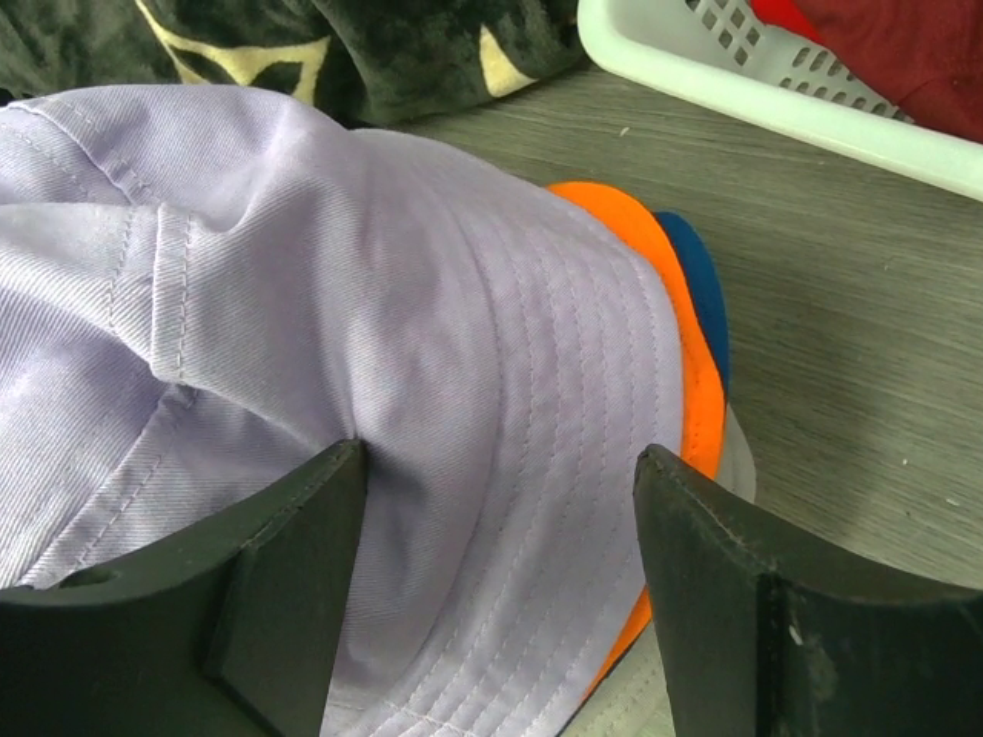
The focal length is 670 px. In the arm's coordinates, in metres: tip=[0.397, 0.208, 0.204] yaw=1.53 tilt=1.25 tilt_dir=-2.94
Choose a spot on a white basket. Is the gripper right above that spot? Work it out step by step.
White basket: at (701, 72)
Where the gripper would land: (496, 457)
Gap right in the picture ≈ 0.033 m
Gap up in the picture ≈ 0.143 m
Picture right, in the arm's axes = (cos(yaw), sin(yaw)) = (cos(1.53), sin(1.53)) = (0.041, 0.999)
Picture up, in the arm's axes = (-sin(yaw), cos(yaw)) = (-0.999, 0.041)
Move = gap right × picture right + gap up × picture up = 0.033 × (0.041, 0.999) + 0.143 × (-0.999, 0.041) = (-0.142, 0.039) m
Goal = tip + move = (0.397, 0.208) + (-0.142, 0.039) = (0.255, 0.247) m
Distance to move = √((-0.142)² + 0.039²) = 0.147 m
Lined up (within 0.02 m)? 0.147 ≥ 0.02, so no
